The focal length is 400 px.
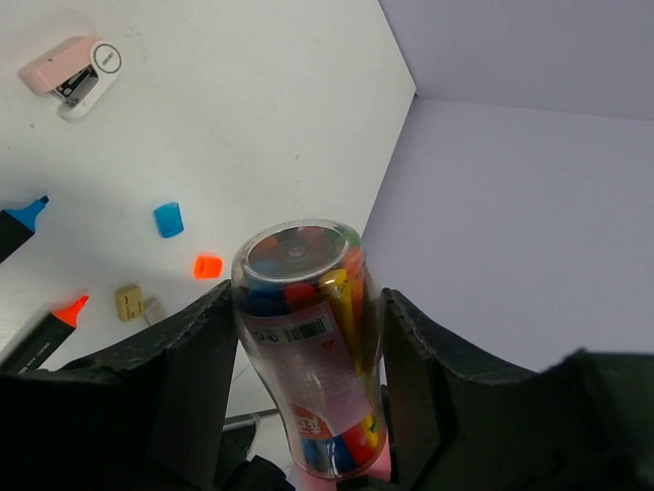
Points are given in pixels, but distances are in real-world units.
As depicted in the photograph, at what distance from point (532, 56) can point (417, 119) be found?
0.28 meters

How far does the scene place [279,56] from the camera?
0.49 meters

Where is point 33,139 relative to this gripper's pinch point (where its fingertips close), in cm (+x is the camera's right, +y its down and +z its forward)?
(-21.7, -10.0, 15.2)

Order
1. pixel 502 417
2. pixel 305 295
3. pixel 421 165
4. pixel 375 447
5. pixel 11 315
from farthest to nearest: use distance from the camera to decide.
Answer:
pixel 421 165 → pixel 11 315 → pixel 375 447 → pixel 305 295 → pixel 502 417

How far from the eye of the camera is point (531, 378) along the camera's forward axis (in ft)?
0.13

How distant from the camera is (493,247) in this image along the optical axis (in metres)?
0.75

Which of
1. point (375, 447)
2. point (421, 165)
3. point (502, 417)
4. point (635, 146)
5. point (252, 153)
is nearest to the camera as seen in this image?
point (502, 417)

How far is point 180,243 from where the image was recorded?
445 millimetres

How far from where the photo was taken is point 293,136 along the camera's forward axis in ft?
1.82

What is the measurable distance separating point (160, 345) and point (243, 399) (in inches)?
23.53

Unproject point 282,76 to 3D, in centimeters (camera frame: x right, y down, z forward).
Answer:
(-5.6, -21.9, 50.6)

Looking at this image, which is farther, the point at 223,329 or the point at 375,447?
the point at 375,447

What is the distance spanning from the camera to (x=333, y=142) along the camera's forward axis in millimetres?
644

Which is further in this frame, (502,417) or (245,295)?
(245,295)

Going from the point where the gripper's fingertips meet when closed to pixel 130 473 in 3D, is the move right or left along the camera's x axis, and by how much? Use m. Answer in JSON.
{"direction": "left", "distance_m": 0.029}

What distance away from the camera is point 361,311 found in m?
0.13

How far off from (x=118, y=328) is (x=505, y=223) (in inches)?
25.95

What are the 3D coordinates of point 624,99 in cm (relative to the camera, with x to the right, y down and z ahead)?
(49.2, -24.6, 65.5)

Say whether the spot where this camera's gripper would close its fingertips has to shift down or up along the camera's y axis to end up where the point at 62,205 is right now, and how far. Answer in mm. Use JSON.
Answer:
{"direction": "up", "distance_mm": 53}

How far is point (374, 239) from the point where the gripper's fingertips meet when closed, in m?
0.72

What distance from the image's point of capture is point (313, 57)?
1.791 ft

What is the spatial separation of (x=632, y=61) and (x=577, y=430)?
2.436 ft

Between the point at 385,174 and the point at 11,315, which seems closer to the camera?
the point at 11,315

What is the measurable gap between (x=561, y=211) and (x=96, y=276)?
72.6 centimetres

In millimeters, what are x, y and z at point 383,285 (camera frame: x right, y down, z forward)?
(117, 76, 829)

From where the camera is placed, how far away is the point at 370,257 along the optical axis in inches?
33.75
